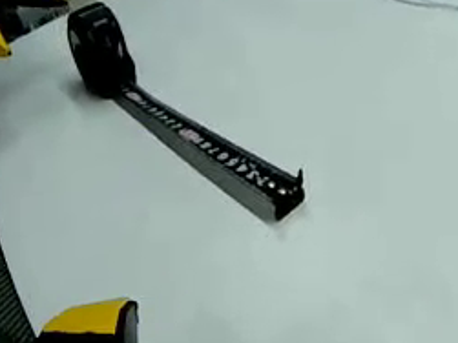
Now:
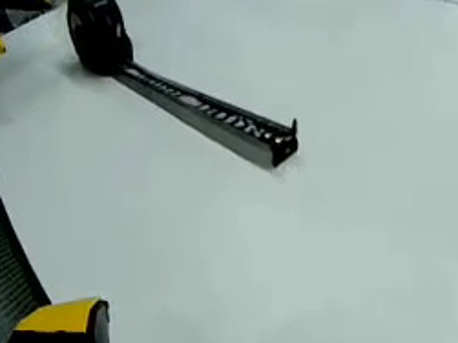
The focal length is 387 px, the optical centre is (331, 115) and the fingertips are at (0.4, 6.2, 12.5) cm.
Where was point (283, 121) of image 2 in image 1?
[289, 169]
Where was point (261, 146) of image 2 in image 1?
[264, 197]
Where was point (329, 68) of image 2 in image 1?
[341, 96]
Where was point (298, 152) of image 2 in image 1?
[303, 203]
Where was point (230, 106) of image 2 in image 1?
[233, 146]
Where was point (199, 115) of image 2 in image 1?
[200, 154]
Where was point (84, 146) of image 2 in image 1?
[82, 181]
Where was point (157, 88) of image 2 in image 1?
[159, 117]
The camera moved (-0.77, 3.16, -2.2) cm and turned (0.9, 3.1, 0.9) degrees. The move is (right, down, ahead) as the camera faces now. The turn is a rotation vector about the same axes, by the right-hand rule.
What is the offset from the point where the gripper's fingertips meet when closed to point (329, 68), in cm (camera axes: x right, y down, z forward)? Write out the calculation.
Match in image 1: (341, 96)
Lens distortion: small
With the camera's turn undone = (341, 96) rotated by (-0.9, -3.1, -0.9) degrees = (320, 102)
Shift in y = 102 - 68 = 34 px
Pixels from centre = 102 - 115 = -13 px
Depth = (focal length * move down - pixels from centre * move ahead) / shift = (387 * 3.16 - (-13) * (-2.2)) / 34 = (1222.92 - 28.6) / 34 = 1194.32 / 34 = 35.1 cm
Right of the camera = (x - centre x) * depth / focal length = (329 - 331) * 35.1 / 387 = -0.2 cm
Down from the camera = (y - centre y) * depth / focal length = (68 - 115) * 35.1 / 387 = -4.3 cm
Offset = (right, down, depth) - fingertips = (-0.2, -4.3, 35.1) - (0.4, 6.2, 12.5) = (-0.6, -10.5, 22.6) cm
Between the fingers? no
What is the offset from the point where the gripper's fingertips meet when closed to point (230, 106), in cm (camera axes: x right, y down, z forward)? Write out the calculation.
Match in image 1: (233, 146)
Lens distortion: small
With the camera's turn undone = (233, 146) rotated by (-0.9, -3.1, -0.9) degrees = (211, 154)
Shift in y = 154 - 106 = 48 px
Pixels from centre = 154 - 115 = 39 px
Depth = (focal length * move down - pixels from centre * move ahead) / shift = (387 * 3.16 - 39 * (-2.2)) / 48 = (1222.92 - (-85.8)) / 48 = 1308.72 / 48 = 27.3 cm
Right of the camera: about -7.3 cm
Down from the camera: about -0.6 cm
Offset = (right, down, depth) - fingertips = (-7.3, -0.6, 27.3) - (0.4, 6.2, 12.5) = (-7.7, -6.8, 14.8) cm
Between the fingers? no
